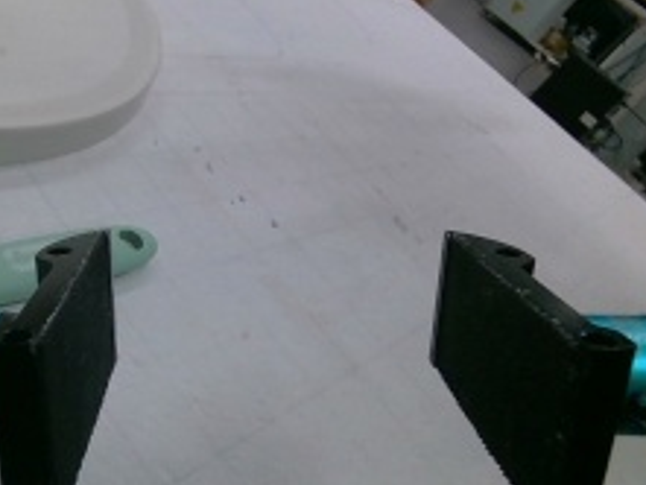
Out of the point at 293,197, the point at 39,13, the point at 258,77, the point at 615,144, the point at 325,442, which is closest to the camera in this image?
the point at 325,442

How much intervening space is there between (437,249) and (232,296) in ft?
0.41

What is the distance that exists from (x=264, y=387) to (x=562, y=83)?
10.329ft

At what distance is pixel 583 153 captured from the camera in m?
0.58

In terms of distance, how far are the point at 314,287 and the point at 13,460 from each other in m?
0.15

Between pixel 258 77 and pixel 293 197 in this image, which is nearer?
pixel 293 197

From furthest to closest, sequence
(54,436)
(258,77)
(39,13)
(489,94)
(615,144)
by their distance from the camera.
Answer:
1. (615,144)
2. (489,94)
3. (258,77)
4. (39,13)
5. (54,436)

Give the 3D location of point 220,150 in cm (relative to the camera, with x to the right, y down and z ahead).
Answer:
(-3.9, -3.4, 23.4)

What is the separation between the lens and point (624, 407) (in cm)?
8.0

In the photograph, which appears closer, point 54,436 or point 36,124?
point 54,436

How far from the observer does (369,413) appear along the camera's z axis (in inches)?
7.15

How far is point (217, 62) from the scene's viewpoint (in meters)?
0.29

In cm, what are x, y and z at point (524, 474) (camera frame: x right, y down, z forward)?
(2.4, 2.8, 8.2)

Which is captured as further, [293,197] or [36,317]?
[293,197]

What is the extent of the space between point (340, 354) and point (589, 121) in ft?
10.21

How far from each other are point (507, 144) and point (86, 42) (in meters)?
0.32

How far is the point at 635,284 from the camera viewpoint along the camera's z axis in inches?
15.91

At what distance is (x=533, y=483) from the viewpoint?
8.2 cm

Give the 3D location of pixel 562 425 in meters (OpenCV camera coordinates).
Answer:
(0.026, 0.021, 0.076)

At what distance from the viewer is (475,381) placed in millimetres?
96

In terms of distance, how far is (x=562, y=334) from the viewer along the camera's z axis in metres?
0.08

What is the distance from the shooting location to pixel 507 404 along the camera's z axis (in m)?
0.09

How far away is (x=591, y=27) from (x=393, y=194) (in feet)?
15.45
